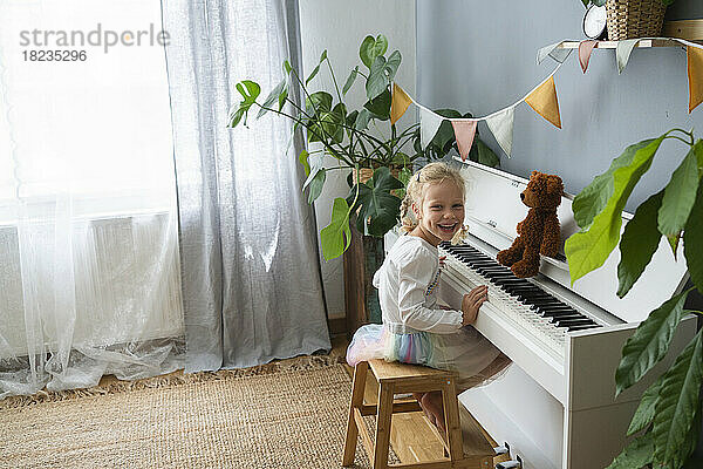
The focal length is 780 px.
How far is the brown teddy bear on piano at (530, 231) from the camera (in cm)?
221.1
